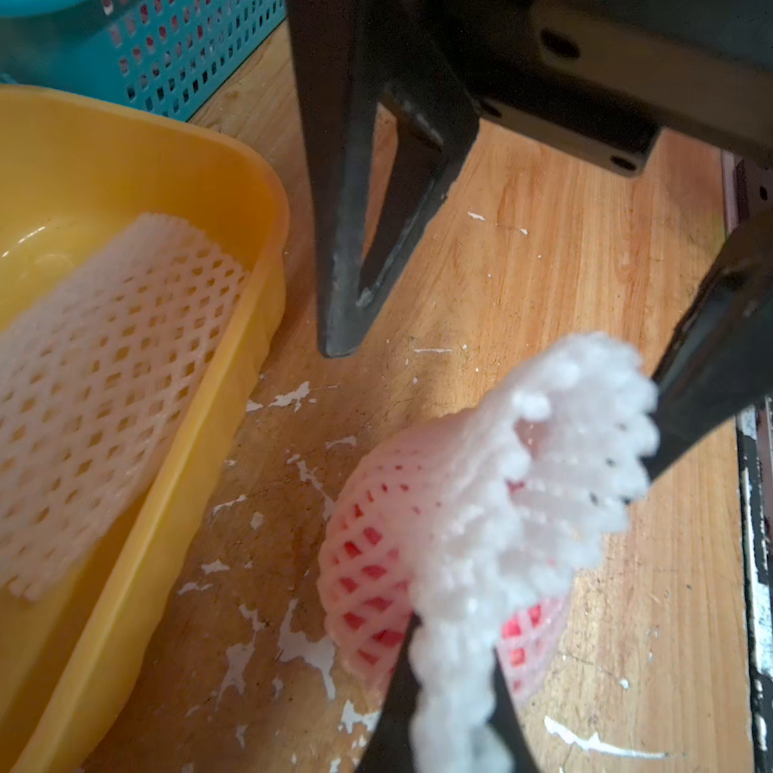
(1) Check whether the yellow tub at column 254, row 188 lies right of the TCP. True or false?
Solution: false
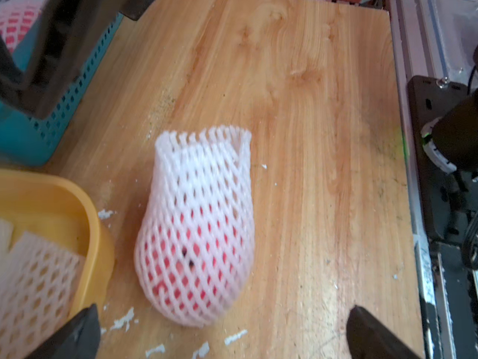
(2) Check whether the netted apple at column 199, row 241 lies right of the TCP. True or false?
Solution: false
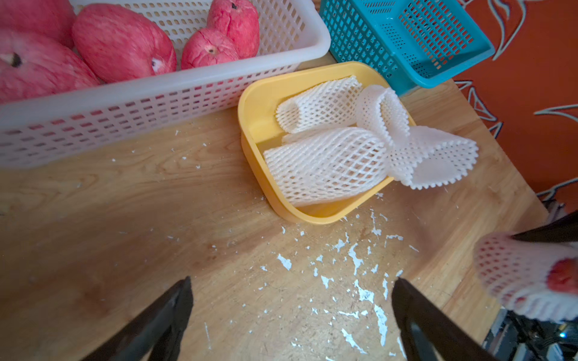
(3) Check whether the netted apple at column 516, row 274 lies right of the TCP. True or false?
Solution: true
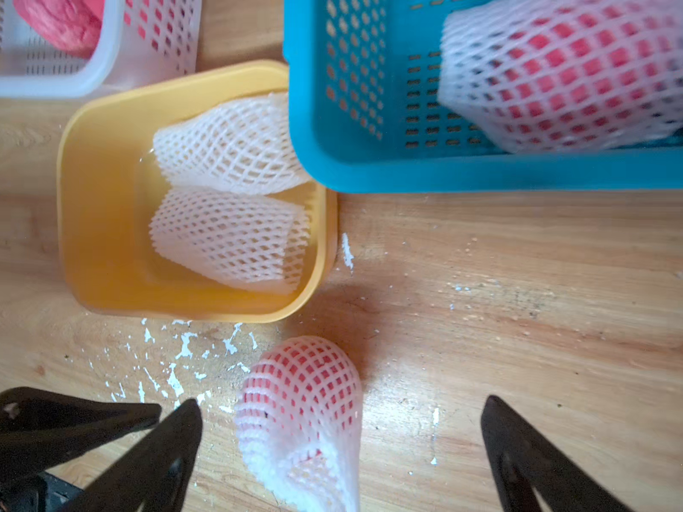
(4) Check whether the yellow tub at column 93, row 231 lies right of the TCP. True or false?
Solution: false
